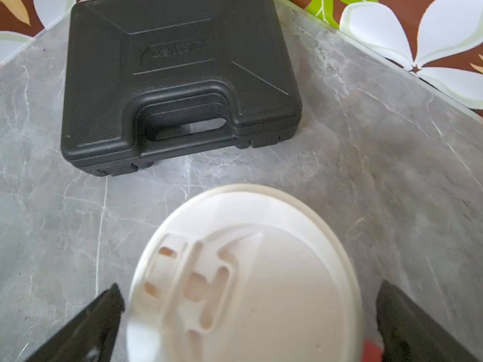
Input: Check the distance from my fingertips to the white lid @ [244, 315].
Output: 0.3 centimetres.
